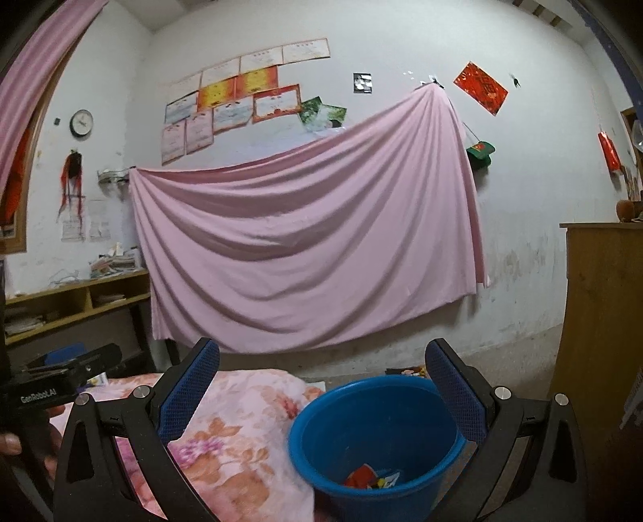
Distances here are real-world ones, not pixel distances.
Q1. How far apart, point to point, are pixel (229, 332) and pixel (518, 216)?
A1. ~1673 mm

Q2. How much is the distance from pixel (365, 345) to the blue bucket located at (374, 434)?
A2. Just about 797 mm.

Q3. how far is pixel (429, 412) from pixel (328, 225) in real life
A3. About 898 mm, straight-line.

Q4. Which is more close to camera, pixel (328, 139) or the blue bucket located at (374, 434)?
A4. The blue bucket located at (374, 434), it seems.

